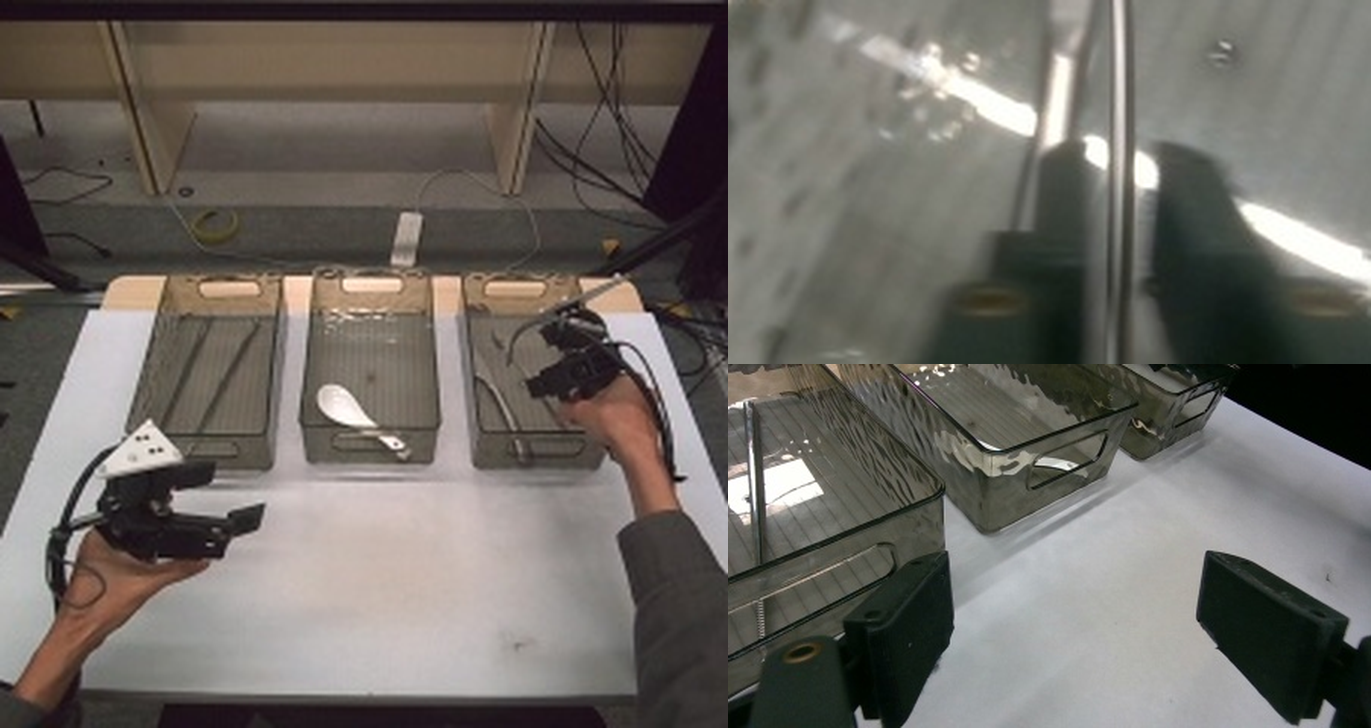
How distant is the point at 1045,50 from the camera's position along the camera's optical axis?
18.0cm

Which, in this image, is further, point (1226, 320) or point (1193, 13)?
point (1193, 13)

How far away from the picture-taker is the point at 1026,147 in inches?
6.98

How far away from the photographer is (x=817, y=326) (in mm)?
172

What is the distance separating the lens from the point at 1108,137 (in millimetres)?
173

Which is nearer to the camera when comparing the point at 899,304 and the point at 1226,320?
the point at 1226,320

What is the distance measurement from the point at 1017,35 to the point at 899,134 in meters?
0.04

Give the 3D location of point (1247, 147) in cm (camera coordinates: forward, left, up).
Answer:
(17.4, -5.3, 0.9)

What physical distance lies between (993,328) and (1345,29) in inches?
5.97

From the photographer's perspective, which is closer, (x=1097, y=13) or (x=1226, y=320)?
(x=1226, y=320)

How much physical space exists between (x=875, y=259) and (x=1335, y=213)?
0.12 meters

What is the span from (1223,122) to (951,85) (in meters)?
0.07

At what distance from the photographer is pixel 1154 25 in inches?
7.11

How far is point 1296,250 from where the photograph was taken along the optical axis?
0.552 ft

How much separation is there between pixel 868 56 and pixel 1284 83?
114 millimetres

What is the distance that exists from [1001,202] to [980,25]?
5.0 cm

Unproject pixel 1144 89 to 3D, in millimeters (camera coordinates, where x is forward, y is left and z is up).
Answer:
(178, -26, 25)

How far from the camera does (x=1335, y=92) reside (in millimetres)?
174

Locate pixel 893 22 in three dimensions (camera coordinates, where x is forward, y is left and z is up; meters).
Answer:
(0.183, 0.043, 0.045)

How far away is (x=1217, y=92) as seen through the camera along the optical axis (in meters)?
0.18

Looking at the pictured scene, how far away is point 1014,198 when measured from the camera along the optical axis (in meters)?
0.17
